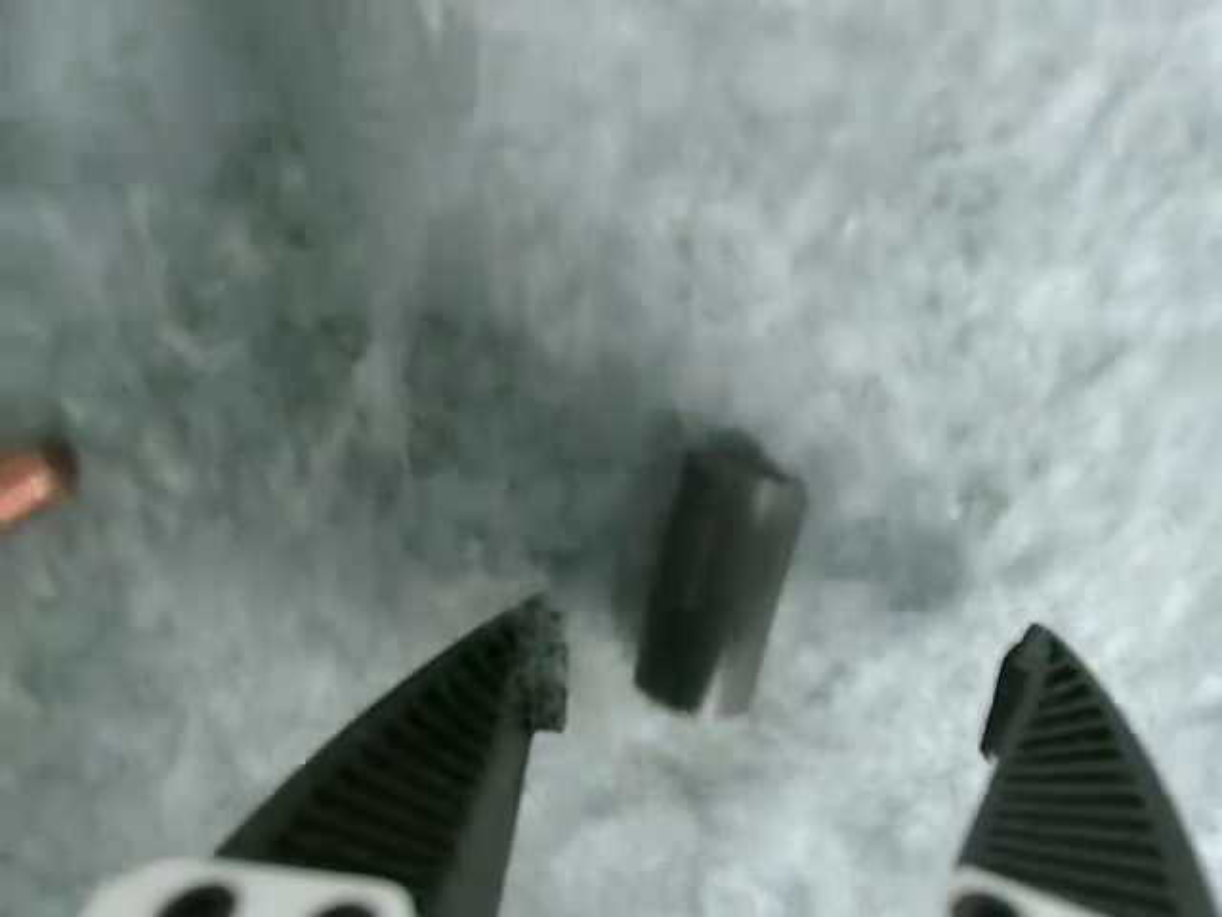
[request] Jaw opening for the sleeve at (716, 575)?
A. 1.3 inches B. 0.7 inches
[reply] B
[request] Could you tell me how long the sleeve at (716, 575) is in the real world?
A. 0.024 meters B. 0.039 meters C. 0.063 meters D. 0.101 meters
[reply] B
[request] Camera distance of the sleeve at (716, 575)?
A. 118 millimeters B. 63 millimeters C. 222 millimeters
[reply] A
